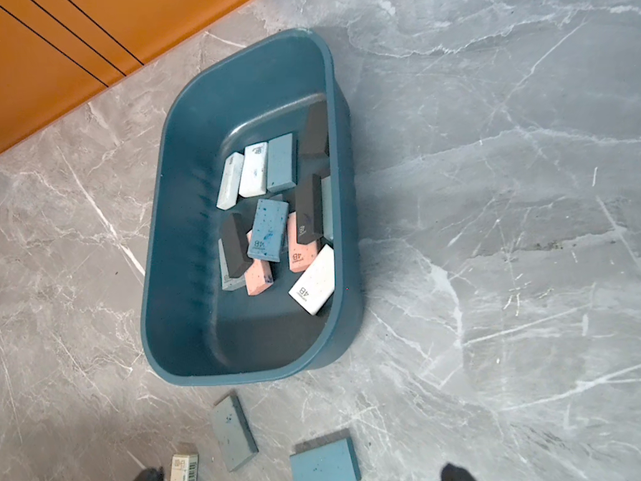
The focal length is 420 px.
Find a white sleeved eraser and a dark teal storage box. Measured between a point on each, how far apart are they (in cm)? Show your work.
White sleeved eraser: pixel (231, 179), depth ≈ 37.4 cm
Dark teal storage box: pixel (218, 337), depth ≈ 35.0 cm
Difference across the image ≈ 12.7 cm
Depth difference = 37.4 - 35.0 = 2.4 cm
Straight-line distance = √(difference across the image² + depth difference²) = √(12.7² + 2.4²) = 12.9 cm
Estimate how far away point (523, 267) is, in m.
0.257
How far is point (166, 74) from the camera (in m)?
0.507
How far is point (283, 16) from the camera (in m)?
0.432
